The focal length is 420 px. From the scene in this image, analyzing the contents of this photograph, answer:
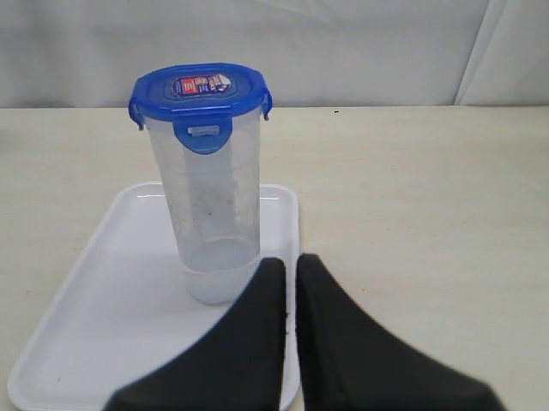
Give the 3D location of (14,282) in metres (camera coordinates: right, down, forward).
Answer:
(-0.228, 0.083, 0.374)

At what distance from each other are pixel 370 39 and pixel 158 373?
65.7 centimetres

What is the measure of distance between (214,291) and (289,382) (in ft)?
0.303

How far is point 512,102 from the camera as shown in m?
0.698

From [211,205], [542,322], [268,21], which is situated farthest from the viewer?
[268,21]

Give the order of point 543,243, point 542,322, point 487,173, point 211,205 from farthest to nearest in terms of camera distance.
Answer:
1. point 487,173
2. point 543,243
3. point 542,322
4. point 211,205

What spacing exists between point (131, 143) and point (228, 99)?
39.1 cm

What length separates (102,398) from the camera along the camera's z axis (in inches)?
11.29

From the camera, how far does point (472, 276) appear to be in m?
0.381

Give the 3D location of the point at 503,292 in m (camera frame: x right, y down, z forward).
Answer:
(0.196, 0.089, 0.366)

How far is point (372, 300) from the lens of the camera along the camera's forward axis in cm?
35.8

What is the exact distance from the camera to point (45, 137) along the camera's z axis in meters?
0.612

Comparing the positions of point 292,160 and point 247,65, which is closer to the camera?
point 292,160

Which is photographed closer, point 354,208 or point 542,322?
point 542,322

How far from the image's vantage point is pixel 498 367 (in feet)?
1.004

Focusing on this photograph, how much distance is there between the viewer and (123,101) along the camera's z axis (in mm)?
699

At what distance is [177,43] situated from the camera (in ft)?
2.124

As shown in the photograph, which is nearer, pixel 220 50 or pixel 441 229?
pixel 441 229

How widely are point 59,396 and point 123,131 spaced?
1.363 ft

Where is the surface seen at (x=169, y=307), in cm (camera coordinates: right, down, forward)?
(-8.6, 9.9, 35.1)

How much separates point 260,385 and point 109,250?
386 millimetres

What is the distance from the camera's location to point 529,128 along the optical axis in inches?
24.96

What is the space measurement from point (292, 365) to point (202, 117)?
0.185 m
